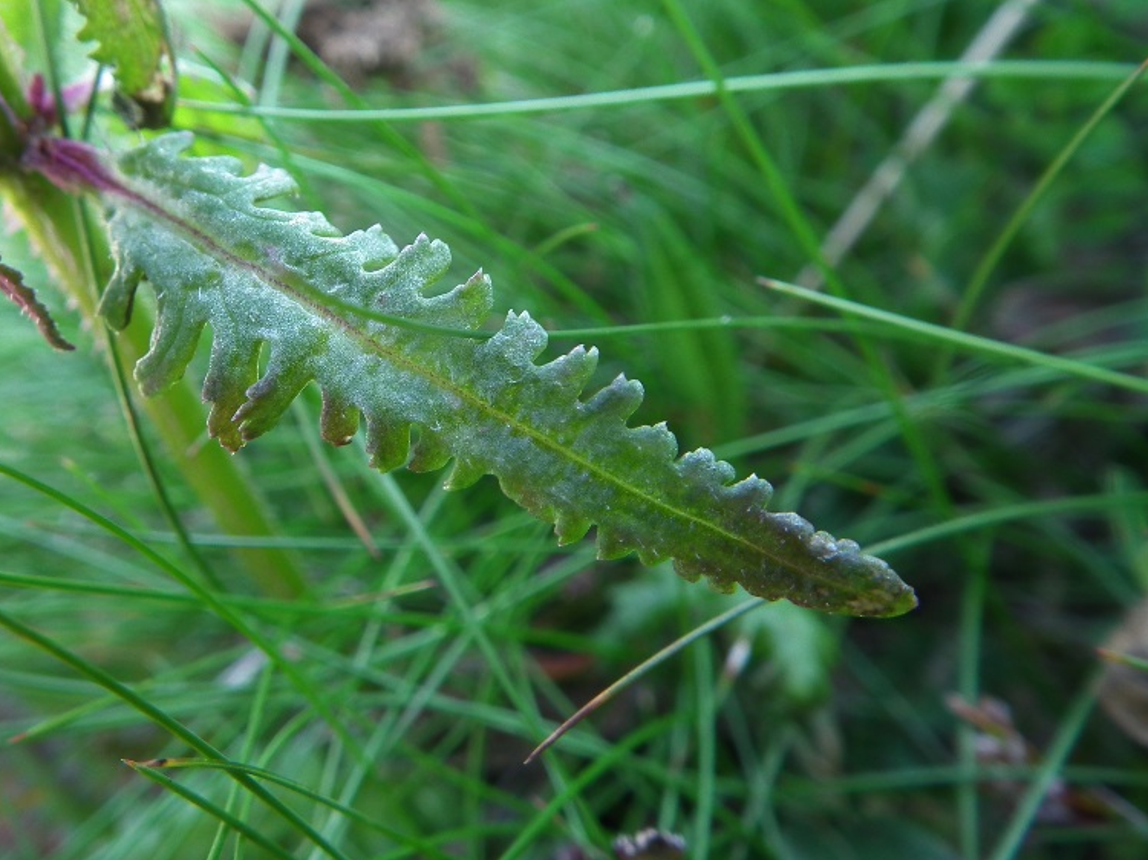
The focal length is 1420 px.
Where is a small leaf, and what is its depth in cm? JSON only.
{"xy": [430, 380], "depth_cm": 7.3}
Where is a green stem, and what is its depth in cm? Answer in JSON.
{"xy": [43, 207], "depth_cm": 8.8}
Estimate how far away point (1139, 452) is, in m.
0.126
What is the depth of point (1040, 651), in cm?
12.0
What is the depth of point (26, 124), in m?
0.087
